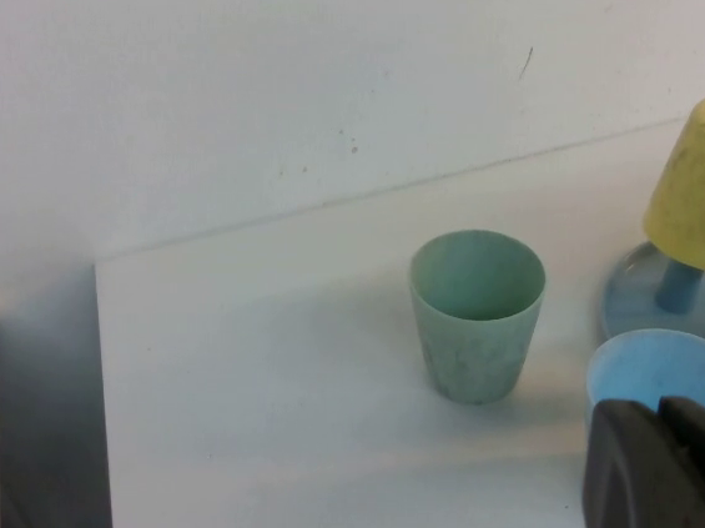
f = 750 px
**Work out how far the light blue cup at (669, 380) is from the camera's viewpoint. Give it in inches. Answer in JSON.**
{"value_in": 15.9}

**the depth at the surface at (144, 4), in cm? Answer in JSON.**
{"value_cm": 50.0}

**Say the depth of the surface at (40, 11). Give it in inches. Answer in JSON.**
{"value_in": 19.0}

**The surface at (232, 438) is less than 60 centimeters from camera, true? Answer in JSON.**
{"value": true}

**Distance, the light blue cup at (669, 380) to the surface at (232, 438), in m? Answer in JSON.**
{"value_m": 0.260}

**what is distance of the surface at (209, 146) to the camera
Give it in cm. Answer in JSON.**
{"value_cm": 58.5}

